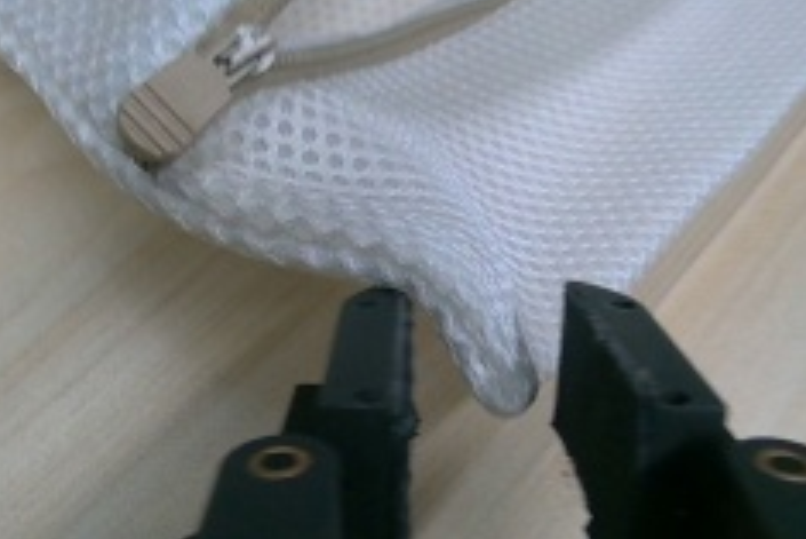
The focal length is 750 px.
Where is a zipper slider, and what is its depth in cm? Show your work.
Location: (176, 101)
Edges: (168, 62), (217, 111)
Size in the image = √((217 - 168)² + (111 - 62)²) = 69 px
True size ≈ 1.2 cm
Depth = focal length × true size / size in the image = 750 × 1.2 / 69 = 13.0 cm
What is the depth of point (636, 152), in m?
0.168
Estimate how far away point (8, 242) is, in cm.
13.7
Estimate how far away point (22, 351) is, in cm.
12.9
